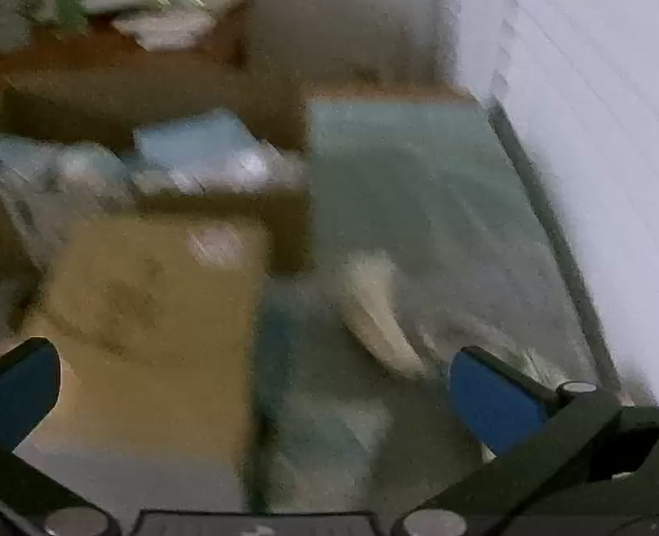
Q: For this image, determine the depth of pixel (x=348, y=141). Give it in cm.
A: 44.0
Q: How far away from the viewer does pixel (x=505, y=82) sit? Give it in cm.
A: 51.5
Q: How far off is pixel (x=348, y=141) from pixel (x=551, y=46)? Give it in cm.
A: 16.7
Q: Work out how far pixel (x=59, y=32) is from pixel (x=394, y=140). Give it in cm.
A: 59.0
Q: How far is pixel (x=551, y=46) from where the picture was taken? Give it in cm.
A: 39.4
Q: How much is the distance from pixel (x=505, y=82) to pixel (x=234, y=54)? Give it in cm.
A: 42.2
